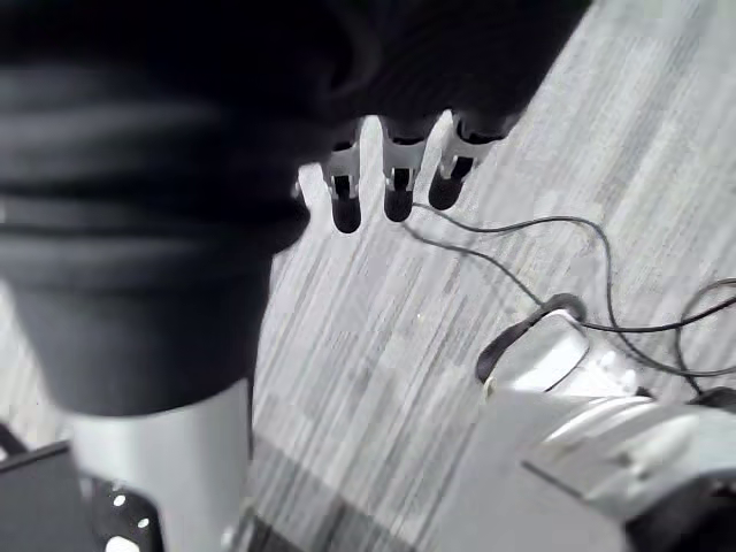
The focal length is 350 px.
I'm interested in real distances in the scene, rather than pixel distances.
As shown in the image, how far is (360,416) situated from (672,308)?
20.55 inches

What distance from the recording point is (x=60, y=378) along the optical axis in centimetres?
5.6

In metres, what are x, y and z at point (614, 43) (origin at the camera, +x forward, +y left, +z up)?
(0.517, -0.381, 0.366)

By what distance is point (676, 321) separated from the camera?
1.645 ft

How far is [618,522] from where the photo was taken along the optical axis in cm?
19.4

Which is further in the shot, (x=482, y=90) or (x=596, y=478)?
(x=596, y=478)

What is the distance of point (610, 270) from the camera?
0.525 m

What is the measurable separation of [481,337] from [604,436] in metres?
0.369

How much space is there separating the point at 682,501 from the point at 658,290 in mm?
437

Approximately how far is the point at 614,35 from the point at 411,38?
0.678 m

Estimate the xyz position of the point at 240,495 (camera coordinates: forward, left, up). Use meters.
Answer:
(0.073, 0.025, -0.044)

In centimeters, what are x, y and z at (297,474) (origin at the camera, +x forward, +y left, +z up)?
(70.4, 12.7, -37.9)

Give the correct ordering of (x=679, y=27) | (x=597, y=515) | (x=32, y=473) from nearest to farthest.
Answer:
(x=597, y=515), (x=32, y=473), (x=679, y=27)

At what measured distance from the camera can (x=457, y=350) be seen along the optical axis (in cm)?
59.8

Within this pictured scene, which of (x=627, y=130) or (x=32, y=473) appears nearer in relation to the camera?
(x=32, y=473)

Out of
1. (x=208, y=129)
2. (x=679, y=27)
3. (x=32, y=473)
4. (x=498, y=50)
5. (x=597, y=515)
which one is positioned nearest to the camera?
(x=208, y=129)

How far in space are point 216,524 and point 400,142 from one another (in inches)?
4.94

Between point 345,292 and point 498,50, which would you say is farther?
point 345,292

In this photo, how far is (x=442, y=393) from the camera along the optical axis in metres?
0.607

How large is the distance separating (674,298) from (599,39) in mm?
403

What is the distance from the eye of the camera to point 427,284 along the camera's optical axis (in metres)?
0.615

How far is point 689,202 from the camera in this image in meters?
0.491

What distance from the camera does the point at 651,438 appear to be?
19.7cm
